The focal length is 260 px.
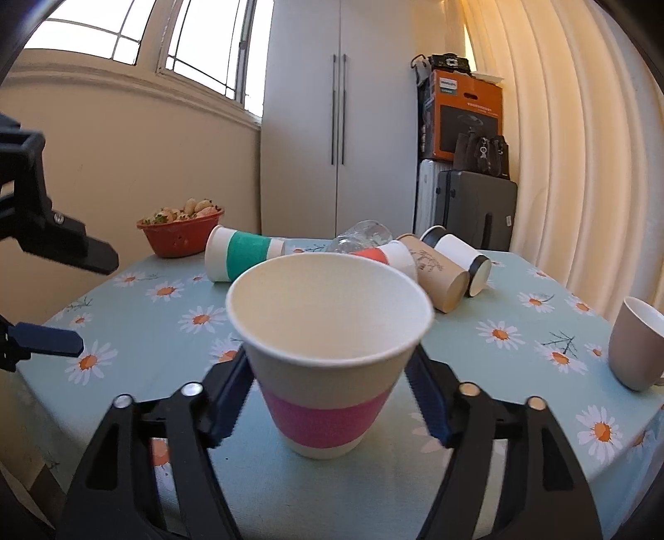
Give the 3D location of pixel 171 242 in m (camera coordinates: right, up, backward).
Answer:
(-0.274, 0.058, -0.381)

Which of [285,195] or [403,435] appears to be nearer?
[403,435]

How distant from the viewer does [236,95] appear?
1.147 m

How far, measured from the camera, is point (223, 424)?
2.68 inches

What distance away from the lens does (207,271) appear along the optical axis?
28.8 cm

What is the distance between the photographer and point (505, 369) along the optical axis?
16.4 centimetres

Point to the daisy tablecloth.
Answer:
(141,320)

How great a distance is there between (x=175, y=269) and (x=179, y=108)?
769 mm

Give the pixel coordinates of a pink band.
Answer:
[328,424]

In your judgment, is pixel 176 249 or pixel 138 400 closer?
pixel 138 400

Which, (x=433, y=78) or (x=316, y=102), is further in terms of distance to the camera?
(x=316, y=102)

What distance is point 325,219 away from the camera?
1.629 metres

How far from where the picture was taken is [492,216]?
1.005 meters

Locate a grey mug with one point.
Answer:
(637, 345)

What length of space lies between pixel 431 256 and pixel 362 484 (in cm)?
22.7

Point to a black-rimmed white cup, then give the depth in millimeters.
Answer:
(461, 258), 283 millimeters

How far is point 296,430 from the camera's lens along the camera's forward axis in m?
0.093

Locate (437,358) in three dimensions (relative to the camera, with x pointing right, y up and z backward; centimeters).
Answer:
(8.9, -6.7, -18.8)

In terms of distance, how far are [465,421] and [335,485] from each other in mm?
78

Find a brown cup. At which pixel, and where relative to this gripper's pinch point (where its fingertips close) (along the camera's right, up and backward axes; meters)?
(436,272), offset (0.109, 0.040, -0.115)

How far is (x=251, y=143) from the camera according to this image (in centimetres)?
139.7

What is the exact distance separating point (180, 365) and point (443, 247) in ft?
1.031
